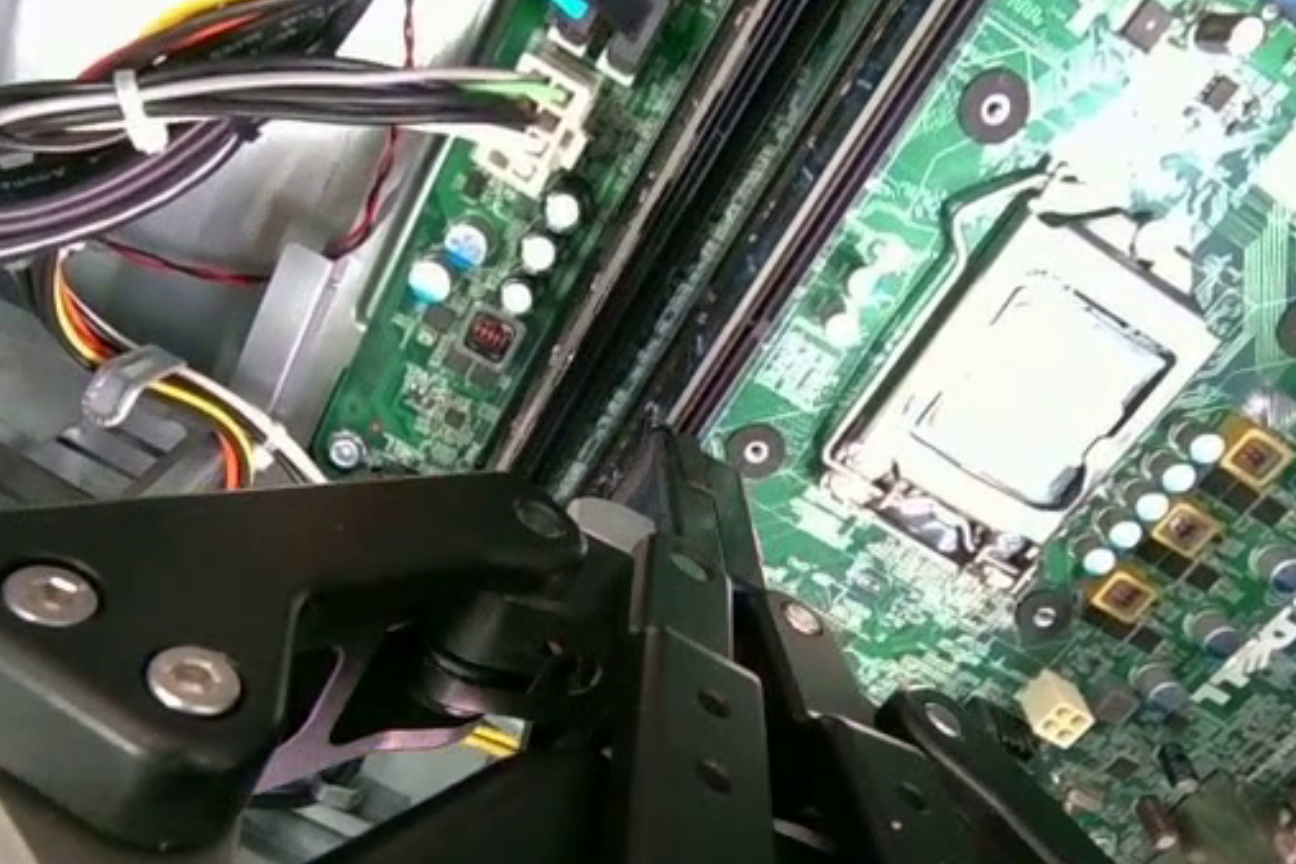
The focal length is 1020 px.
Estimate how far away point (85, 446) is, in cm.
22.2
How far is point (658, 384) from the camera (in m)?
0.195
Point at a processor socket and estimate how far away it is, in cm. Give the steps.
Location: (1059, 346)
Opposite edges: (929, 496), (1132, 256)
Size in pixels = sqrt((1132 - 929)^2 + (496 - 256)^2) = 314 px
Physical size: about 5.6 cm
Depth = focal length * physical size / size in pixels = 1020 * 5.6 / 314 = 18.2 cm
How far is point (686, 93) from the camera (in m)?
0.173
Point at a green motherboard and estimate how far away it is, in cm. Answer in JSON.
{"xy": [1072, 428], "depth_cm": 19.5}
